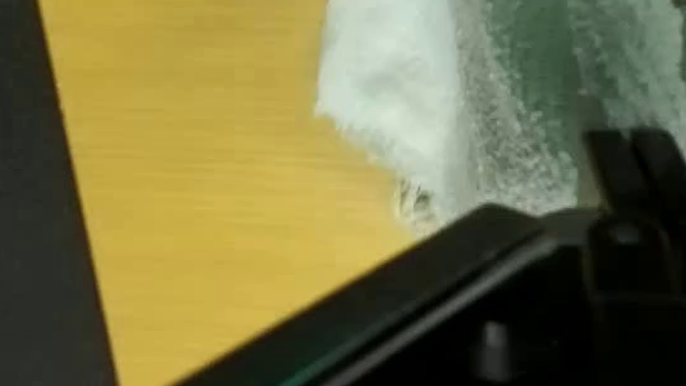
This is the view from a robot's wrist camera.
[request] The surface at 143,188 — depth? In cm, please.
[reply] 51.8
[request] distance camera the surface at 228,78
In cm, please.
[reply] 47.3
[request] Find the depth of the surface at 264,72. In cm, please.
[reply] 46.6
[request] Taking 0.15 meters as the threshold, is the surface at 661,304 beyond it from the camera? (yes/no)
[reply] no
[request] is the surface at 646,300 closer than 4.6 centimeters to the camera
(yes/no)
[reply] no
